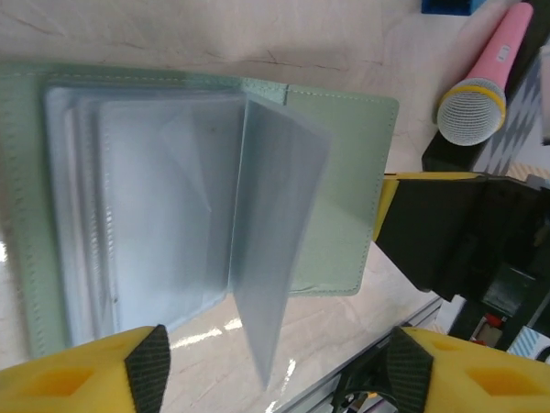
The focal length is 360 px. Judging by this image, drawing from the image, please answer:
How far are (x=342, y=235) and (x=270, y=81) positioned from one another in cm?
8.1

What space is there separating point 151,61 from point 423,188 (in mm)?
126

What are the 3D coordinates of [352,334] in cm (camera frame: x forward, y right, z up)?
(38.0, 8.2, -13.6)

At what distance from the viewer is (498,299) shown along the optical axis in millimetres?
140

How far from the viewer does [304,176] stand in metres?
0.128

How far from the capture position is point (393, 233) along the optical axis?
0.178 metres

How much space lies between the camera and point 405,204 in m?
0.173

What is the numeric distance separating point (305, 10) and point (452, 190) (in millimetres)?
104

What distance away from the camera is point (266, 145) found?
0.142 metres

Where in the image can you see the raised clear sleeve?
(273, 227)

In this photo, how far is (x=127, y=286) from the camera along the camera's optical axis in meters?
0.137

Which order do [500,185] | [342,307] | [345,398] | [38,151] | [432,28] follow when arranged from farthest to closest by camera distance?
1. [345,398]
2. [342,307]
3. [432,28]
4. [500,185]
5. [38,151]

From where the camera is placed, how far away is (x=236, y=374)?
233 millimetres

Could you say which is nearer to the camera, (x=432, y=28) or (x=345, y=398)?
(x=432, y=28)

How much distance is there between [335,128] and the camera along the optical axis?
16.1cm

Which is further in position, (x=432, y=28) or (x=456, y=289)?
(x=432, y=28)

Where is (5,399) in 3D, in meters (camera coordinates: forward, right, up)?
(0.058, -0.044, -0.031)

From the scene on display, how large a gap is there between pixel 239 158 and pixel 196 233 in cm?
3.7
